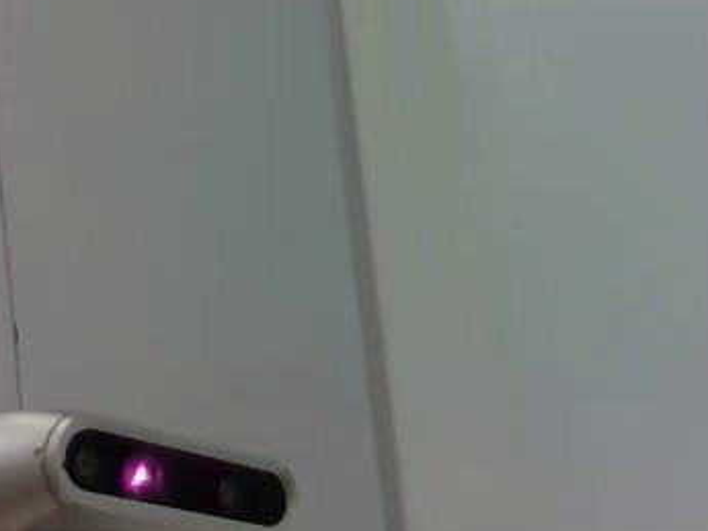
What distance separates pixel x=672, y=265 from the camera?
0.72m.
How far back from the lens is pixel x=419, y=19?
1.19m.
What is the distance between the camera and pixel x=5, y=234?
1.39m.
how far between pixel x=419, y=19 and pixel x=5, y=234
0.53m.
